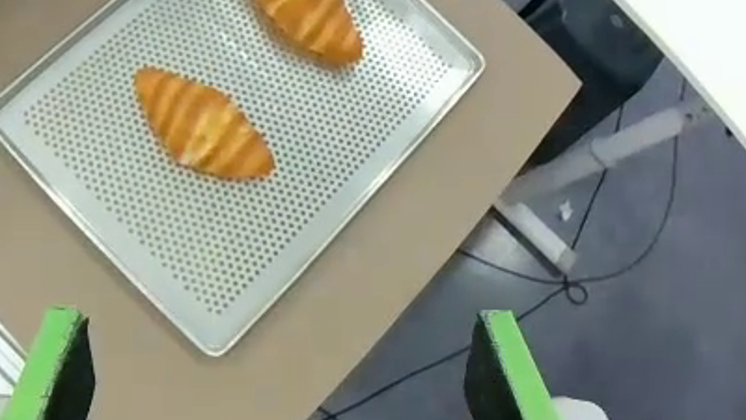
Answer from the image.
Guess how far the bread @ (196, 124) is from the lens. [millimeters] It's about 573 mm away.
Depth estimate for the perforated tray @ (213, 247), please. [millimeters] Looks like 591 mm.
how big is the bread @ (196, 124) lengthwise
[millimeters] It's about 137 mm long.
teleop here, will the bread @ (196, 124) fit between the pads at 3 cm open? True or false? false
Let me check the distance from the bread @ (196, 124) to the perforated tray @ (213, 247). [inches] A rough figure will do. Roughly 4 in in a straight line.
